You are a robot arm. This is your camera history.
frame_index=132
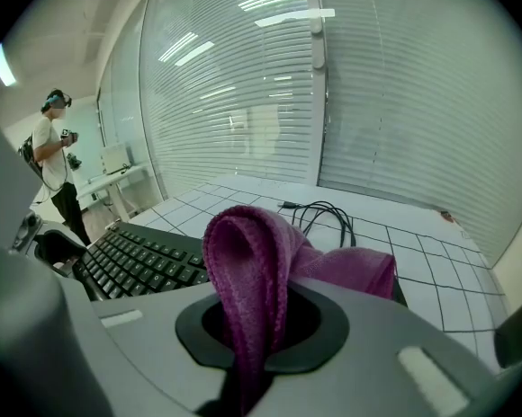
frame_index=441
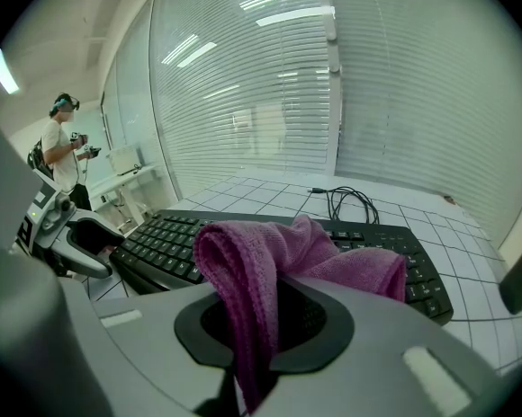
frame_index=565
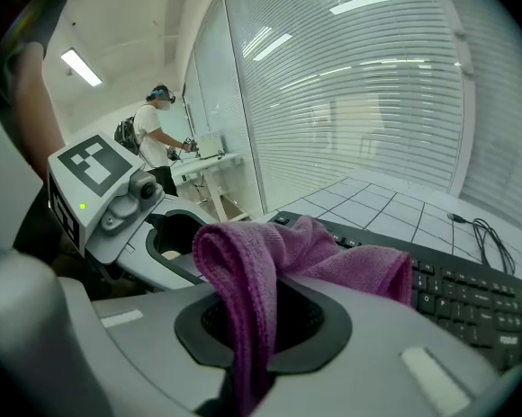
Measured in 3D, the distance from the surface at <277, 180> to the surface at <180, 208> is 81.1 centimetres.
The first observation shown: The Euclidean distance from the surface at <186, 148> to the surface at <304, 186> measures 60.5 centimetres.
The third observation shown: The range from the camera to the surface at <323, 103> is 41.8 centimetres.
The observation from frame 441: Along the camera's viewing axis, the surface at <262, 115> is 44.7 centimetres out.
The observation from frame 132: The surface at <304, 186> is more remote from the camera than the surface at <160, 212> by 9.8 centimetres.
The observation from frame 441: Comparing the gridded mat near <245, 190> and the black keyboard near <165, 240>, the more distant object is the gridded mat.
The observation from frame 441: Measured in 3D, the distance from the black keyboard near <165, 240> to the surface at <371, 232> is 28.0 centimetres.
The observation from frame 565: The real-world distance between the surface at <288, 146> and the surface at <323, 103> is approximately 29.4 centimetres.
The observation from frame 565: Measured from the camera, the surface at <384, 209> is 19.5 centimetres away.
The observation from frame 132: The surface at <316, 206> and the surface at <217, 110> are 49.1 centimetres apart.
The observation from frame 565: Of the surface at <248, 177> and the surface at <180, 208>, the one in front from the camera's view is the surface at <180, 208>.
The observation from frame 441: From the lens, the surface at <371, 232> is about 14.5 centimetres away.
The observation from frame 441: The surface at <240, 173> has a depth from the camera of 49.6 centimetres.
